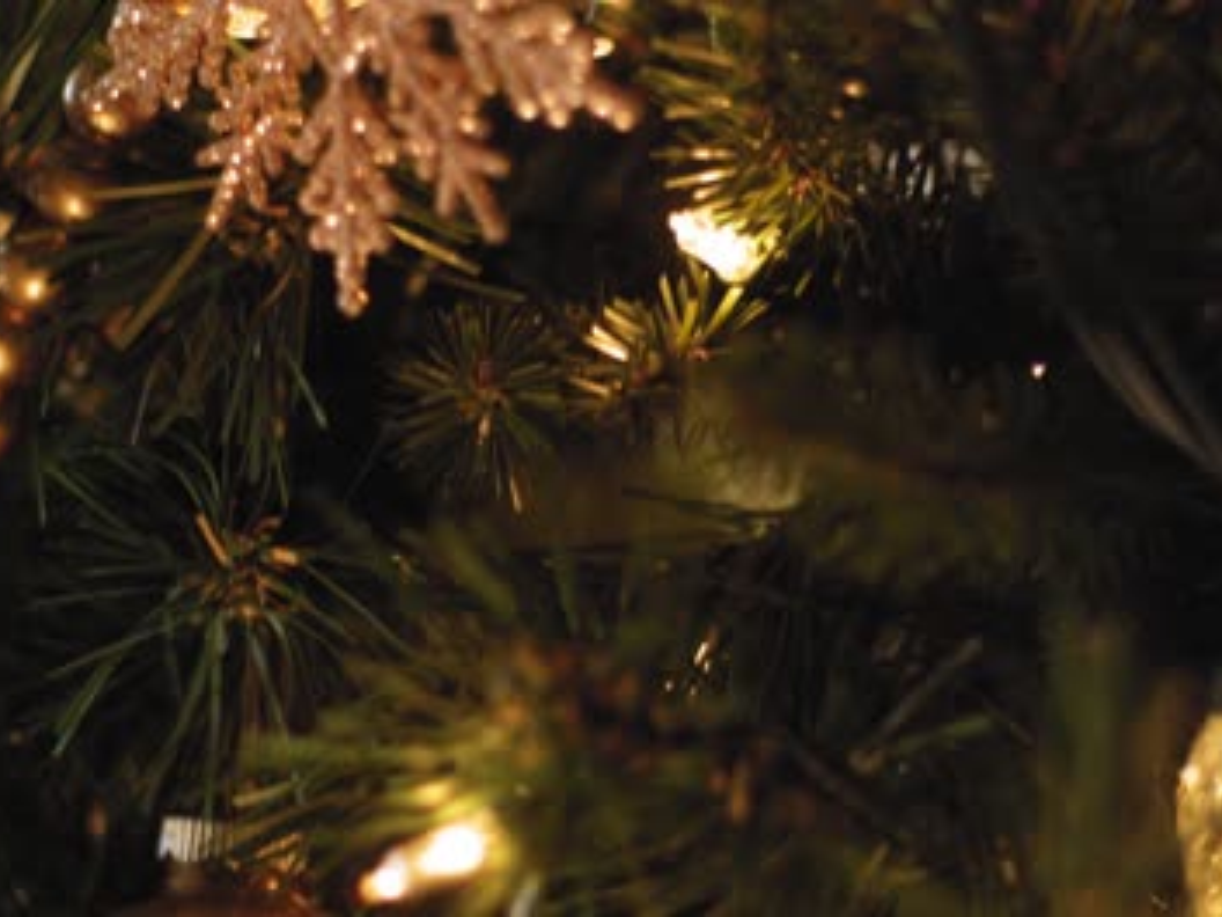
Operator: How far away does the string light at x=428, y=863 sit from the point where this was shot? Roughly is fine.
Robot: I'd estimate 26 centimetres.
